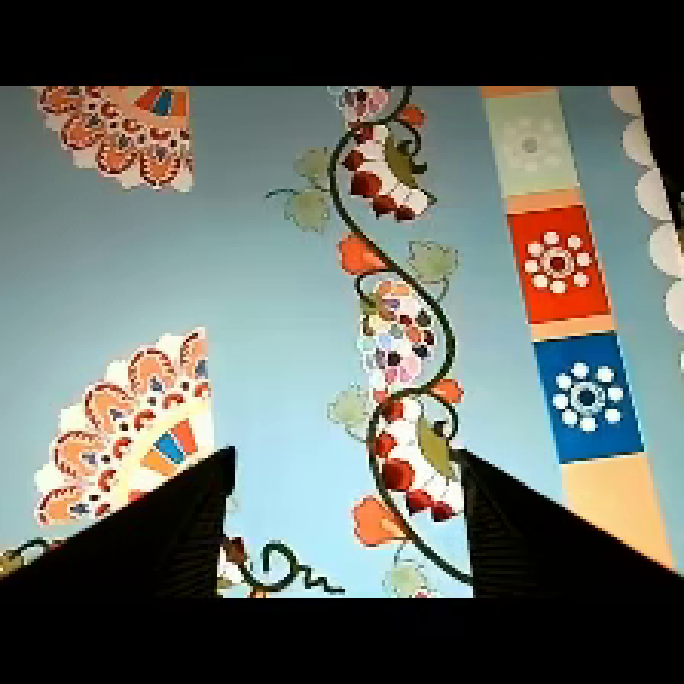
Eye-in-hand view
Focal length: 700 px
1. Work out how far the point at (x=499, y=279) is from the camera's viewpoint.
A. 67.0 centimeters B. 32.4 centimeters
A. 67.0 centimeters
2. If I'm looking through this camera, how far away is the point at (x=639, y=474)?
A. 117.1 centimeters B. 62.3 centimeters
B. 62.3 centimeters
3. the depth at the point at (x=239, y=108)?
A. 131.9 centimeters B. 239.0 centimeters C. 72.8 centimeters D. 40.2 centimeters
C. 72.8 centimeters
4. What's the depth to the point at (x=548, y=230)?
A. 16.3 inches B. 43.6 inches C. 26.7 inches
C. 26.7 inches
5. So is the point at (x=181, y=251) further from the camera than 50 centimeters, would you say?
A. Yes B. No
A. Yes
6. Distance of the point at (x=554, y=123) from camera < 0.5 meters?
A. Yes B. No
B. No
